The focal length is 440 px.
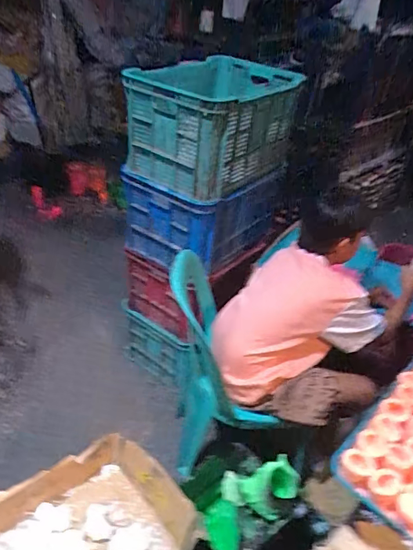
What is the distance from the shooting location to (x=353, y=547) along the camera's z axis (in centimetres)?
67.4

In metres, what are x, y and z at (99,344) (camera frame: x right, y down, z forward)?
(-0.433, 0.280, 1.759)

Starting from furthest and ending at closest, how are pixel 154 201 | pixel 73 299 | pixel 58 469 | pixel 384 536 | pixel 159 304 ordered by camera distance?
1. pixel 73 299
2. pixel 159 304
3. pixel 154 201
4. pixel 58 469
5. pixel 384 536

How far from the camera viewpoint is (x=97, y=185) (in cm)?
259.2

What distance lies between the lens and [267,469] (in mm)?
1032

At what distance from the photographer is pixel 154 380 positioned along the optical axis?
1.652 m

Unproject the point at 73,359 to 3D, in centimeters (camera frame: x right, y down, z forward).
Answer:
(-53.6, 34.0, 175.3)

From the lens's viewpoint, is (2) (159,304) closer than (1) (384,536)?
No

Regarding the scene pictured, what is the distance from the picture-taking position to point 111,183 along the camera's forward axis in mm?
2539

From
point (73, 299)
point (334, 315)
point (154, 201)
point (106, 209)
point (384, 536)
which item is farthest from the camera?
point (106, 209)

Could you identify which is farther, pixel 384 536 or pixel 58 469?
pixel 58 469

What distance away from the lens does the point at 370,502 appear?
28.15 inches

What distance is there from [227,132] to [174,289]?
0.507 m

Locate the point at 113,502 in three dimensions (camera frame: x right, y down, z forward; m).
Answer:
(-0.219, 0.537, 1.024)

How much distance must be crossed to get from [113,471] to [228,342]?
42.8cm

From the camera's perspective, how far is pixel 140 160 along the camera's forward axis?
48.80 inches

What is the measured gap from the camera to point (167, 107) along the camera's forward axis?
1.099 meters

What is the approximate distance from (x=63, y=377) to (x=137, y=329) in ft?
1.232

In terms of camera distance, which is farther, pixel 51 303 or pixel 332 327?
pixel 51 303

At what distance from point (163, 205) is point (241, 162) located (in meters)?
0.259

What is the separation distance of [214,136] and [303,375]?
2.207 ft

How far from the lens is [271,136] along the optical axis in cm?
132.1

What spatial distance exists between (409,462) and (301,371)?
0.441 meters
